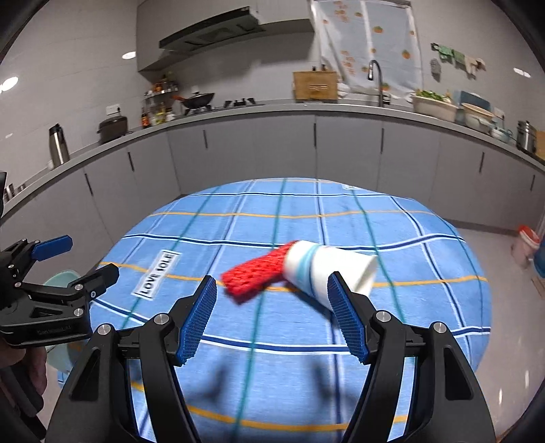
Camera distance of point <427, 144>, in cm? Roughly is fine. Close to 99 cm.
How far is it from point <361, 183> over to point <414, 322>, in cm? Roughly is fine. The distance is about 129 cm.
Which one is more in the foreground, point <349, 225> or point <283, 289>? Point <283, 289> is nearer.
Say which is nearer to the lens: point <154, 291> or point <230, 386>. I'd say point <230, 386>.
Give the 3D distance separating point <427, 144> and point <154, 291>. (Unit: cm) Roughly is fine. About 150 cm, straight-line.
What's the z-distance of point <414, 322> from the camera, in cm? Roughly is fine. The depth is 16 cm.
Does point <361, 183> lie beyond 200 cm of the camera? no
